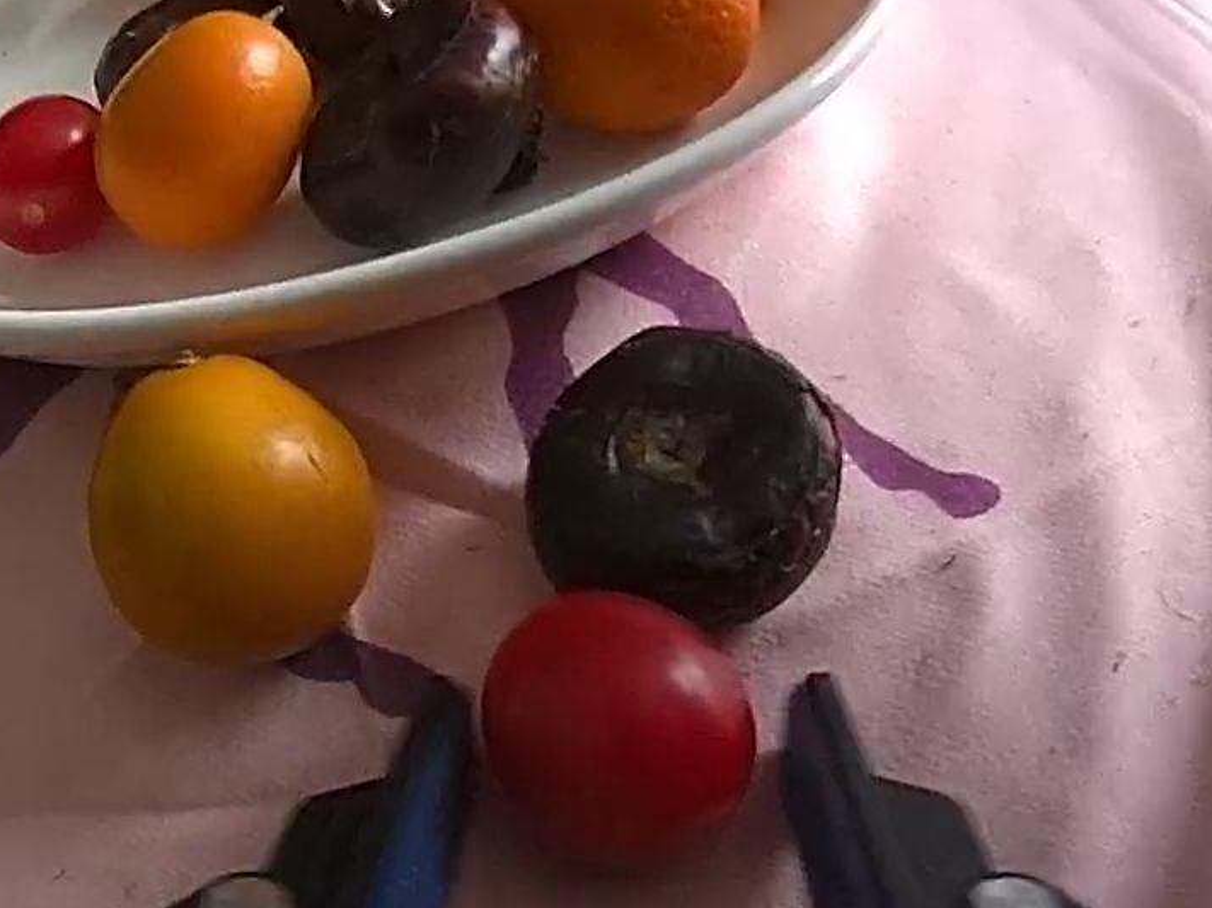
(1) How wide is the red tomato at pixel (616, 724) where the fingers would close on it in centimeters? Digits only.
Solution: 2.8
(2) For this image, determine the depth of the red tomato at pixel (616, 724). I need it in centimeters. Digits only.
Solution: 10.7
